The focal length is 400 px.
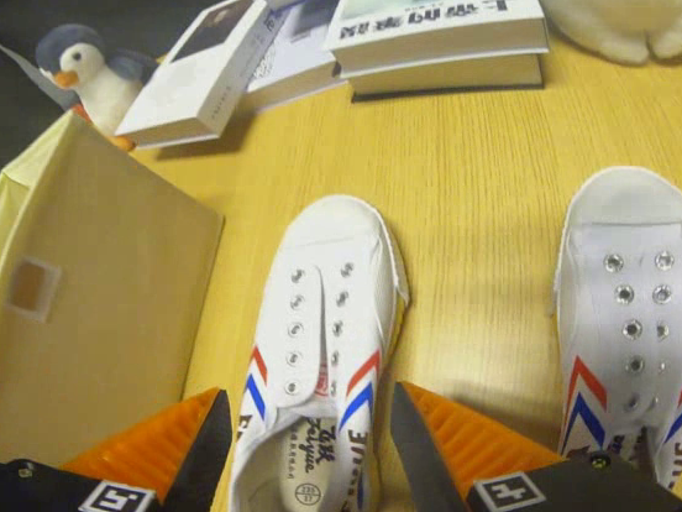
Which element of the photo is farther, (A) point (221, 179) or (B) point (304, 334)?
(A) point (221, 179)

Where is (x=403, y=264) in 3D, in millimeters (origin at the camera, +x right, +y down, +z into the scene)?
(40, 6, 258)

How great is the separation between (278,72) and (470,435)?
397 millimetres

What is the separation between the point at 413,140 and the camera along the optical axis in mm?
301

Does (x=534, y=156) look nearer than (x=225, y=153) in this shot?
Yes

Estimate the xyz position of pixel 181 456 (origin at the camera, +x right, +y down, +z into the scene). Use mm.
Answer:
(-43, 65, 93)

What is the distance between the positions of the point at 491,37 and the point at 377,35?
0.277ft

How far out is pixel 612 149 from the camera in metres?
0.22

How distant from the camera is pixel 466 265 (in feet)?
0.79

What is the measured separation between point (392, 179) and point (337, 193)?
4.6 cm

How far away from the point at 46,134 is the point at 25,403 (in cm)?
22.6

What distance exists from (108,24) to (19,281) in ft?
2.74

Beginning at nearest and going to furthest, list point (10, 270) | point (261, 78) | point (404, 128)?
point (10, 270), point (404, 128), point (261, 78)

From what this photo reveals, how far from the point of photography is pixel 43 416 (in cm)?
18.6

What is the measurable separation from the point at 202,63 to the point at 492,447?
474mm

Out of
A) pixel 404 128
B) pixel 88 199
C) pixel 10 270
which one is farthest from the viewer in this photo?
pixel 404 128

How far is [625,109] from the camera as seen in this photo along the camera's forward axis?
0.730 feet

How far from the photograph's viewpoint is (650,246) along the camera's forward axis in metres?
0.15

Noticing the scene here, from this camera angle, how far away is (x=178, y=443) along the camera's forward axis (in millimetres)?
100

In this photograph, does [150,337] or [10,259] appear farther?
[150,337]

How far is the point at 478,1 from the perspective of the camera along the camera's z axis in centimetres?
22.7

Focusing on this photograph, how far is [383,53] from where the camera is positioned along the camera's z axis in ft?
0.89

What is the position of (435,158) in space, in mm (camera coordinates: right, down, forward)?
(70, -81, 285)
